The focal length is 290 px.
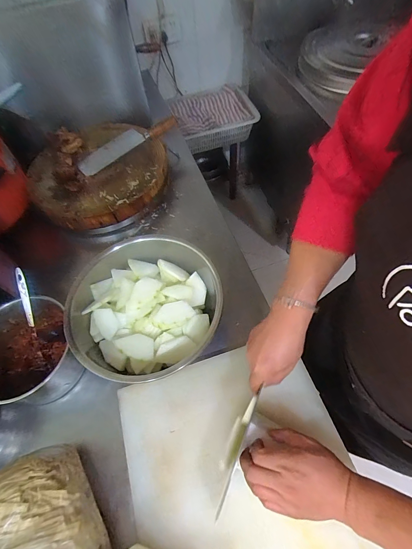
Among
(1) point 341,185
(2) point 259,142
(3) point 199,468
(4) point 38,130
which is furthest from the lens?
(2) point 259,142

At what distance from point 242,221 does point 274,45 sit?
79.5 centimetres

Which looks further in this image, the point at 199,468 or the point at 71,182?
the point at 71,182

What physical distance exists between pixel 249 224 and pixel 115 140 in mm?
976

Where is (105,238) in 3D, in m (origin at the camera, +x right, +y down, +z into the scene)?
(-0.262, -0.094, 0.758)

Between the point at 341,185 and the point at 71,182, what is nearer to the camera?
the point at 341,185

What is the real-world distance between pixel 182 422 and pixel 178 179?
0.70 m

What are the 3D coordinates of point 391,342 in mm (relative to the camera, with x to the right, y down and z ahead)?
(196, 72, 307)

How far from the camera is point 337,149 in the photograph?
346 millimetres

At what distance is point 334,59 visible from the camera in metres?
1.09

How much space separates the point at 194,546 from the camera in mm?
421

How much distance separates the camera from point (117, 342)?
21.04 inches

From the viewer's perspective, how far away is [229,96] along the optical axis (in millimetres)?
1382

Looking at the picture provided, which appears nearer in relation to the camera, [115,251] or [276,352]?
[276,352]

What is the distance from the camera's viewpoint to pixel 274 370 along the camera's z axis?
430 mm

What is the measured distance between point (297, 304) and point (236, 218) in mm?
1298

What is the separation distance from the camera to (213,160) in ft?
5.21

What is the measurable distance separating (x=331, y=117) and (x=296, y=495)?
1293 mm

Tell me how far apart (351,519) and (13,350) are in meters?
0.63

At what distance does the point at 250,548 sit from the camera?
0.42 m

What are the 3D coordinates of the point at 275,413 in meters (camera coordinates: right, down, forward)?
(0.120, 0.238, 0.499)

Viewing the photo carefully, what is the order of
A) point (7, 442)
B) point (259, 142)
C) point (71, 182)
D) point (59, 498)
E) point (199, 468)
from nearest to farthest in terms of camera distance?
point (59, 498) < point (199, 468) < point (7, 442) < point (71, 182) < point (259, 142)

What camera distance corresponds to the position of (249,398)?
1.690 ft
